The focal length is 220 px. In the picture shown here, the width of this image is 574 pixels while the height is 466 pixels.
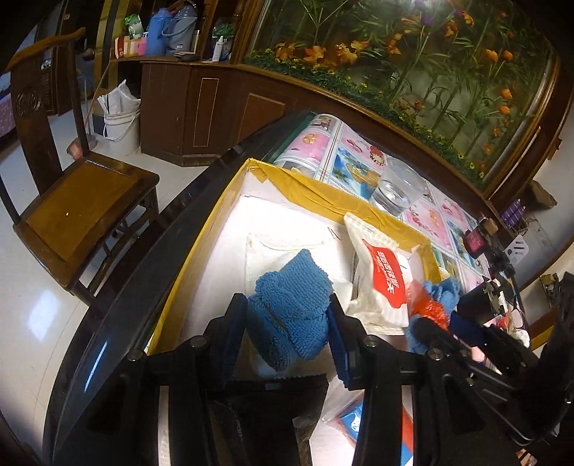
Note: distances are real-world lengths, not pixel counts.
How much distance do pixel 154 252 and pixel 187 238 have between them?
0.107ft

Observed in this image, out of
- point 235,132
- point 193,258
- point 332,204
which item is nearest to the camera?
point 193,258

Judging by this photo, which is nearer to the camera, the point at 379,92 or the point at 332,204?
the point at 332,204

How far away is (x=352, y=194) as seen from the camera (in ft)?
1.044

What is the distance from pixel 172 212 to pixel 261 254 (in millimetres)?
102

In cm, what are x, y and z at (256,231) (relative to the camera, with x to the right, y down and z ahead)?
(-2.7, -0.9, 19.9)

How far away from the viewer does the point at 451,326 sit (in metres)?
0.147

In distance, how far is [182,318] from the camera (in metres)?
0.124

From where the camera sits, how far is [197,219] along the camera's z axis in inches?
7.86

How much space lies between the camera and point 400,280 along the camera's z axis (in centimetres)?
16.9

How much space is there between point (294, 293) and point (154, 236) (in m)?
0.144

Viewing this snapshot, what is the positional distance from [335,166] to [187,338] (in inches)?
12.68

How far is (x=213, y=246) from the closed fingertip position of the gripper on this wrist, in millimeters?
76

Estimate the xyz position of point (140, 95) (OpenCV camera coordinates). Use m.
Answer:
(-1.030, -1.032, 1.048)

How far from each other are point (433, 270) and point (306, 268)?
0.191m

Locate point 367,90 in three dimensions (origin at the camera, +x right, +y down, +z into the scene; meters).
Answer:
(0.456, -0.850, 0.967)

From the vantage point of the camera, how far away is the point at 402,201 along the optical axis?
282mm

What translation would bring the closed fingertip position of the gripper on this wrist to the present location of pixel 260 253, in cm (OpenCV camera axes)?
(-2.1, -2.4, 5.4)

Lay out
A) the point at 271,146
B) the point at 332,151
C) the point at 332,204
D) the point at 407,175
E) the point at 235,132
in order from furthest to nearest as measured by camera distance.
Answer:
the point at 235,132, the point at 332,151, the point at 271,146, the point at 407,175, the point at 332,204

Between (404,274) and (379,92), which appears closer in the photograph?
(404,274)

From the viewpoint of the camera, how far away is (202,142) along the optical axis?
51.42 inches

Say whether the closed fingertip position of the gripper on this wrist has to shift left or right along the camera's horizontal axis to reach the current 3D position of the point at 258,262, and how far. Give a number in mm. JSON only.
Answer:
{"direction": "left", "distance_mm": 22}

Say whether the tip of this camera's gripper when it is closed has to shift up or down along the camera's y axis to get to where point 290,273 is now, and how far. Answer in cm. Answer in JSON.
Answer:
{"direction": "up", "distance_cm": 1.9}

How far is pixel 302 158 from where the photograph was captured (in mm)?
313

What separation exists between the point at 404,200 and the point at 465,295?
0.178 m

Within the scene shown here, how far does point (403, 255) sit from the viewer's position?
0.844ft

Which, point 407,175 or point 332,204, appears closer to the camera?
point 332,204
